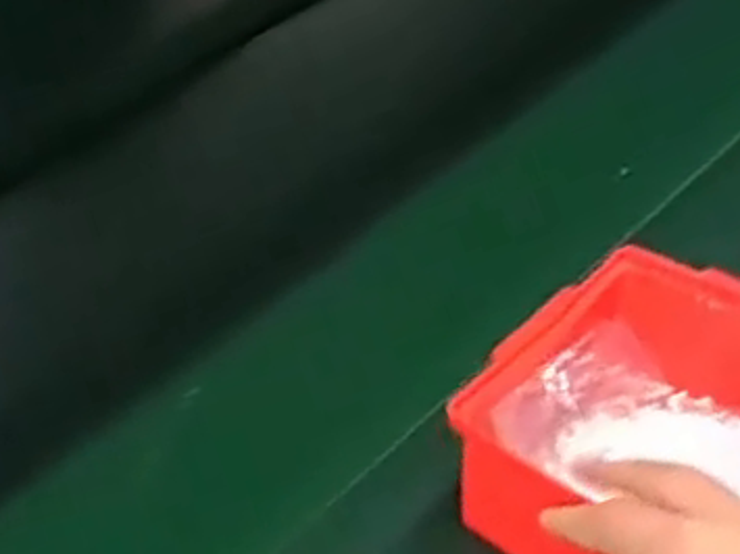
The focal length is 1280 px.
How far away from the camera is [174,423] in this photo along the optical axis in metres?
0.553

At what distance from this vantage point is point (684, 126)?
759 mm

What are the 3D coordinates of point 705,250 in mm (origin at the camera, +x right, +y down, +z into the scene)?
(179, -14, 713)

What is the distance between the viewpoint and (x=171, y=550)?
53.5cm

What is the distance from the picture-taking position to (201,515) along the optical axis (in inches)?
21.38

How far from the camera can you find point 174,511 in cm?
53.9

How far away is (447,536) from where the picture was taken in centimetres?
51.2

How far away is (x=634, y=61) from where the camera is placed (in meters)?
0.757

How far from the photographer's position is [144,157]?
79.6 cm

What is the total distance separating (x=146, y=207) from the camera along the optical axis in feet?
2.607
